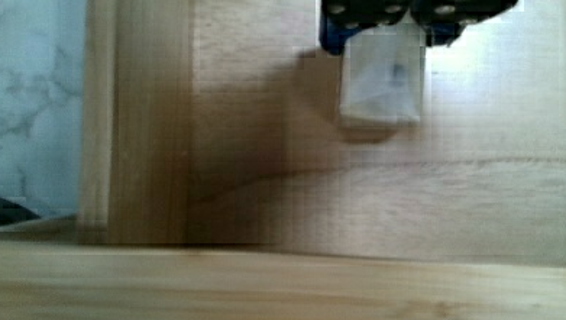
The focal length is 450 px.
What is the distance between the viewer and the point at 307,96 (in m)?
0.201

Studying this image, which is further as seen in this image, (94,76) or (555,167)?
(555,167)

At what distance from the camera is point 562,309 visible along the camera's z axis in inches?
3.85

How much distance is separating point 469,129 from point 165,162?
13.2 centimetres

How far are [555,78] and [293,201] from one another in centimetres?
13.0

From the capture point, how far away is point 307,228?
0.200 m

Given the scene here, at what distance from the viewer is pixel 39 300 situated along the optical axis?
0.102m

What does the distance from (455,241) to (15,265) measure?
6.59 inches

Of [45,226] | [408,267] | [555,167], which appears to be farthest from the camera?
[555,167]

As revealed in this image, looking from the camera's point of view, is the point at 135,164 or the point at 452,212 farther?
the point at 452,212

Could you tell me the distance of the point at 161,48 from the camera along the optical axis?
15.4 cm

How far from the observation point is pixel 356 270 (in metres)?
0.099

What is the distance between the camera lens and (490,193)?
0.649 ft

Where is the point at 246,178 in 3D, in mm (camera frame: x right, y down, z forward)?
(-16, 8, 201)

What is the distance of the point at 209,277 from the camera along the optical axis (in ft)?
0.328

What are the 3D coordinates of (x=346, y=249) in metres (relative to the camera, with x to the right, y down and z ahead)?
(0.028, 0.040, 0.199)

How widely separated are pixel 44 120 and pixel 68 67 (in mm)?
30

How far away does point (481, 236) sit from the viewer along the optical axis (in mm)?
197

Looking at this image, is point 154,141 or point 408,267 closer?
point 408,267

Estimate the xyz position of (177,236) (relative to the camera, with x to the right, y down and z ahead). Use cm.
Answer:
(-4.3, 3.2, 18.5)

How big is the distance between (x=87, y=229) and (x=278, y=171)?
0.100 meters

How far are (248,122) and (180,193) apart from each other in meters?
0.044

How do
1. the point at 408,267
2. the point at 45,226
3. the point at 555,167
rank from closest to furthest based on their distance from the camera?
1. the point at 408,267
2. the point at 45,226
3. the point at 555,167
